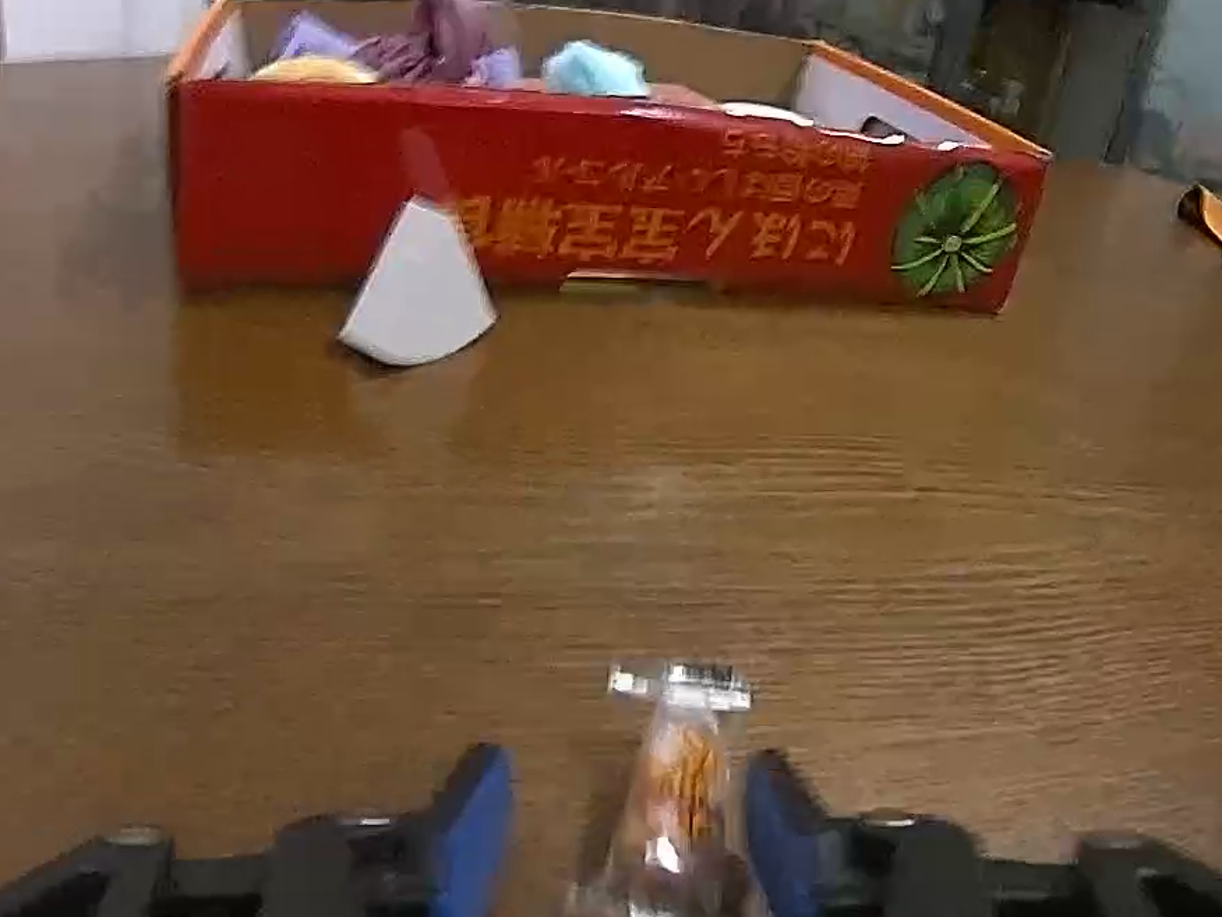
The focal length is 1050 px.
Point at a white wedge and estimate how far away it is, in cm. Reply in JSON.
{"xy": [420, 278], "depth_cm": 28.1}
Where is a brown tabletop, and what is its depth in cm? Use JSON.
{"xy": [78, 536], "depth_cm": 20.7}
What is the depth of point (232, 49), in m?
0.413
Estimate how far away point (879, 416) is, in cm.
31.2
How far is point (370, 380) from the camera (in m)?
0.282
